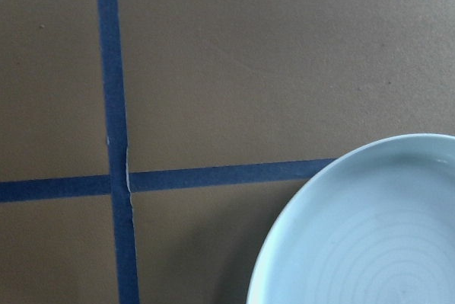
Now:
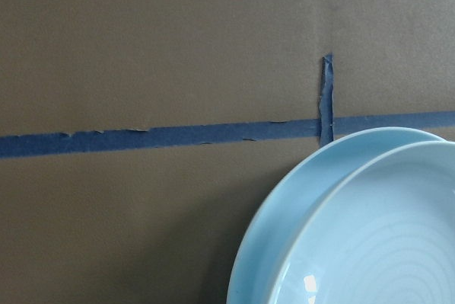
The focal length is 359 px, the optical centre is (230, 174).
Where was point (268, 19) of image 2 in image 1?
out of view
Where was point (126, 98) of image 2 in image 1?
out of view
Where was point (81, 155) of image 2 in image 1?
out of view
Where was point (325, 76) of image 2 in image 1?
out of view
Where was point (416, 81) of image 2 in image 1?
out of view
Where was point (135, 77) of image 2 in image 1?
out of view
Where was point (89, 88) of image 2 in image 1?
out of view
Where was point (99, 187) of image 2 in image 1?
out of view
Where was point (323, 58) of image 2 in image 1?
out of view
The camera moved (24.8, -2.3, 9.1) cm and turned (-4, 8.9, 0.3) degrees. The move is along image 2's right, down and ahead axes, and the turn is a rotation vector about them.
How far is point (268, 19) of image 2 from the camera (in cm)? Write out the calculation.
In image 1: out of view, so can't triangulate
Depth by eye ≈ 18.3 cm
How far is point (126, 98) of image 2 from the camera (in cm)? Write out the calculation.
In image 1: out of view, so can't triangulate
Depth by eye ≈ 16.7 cm
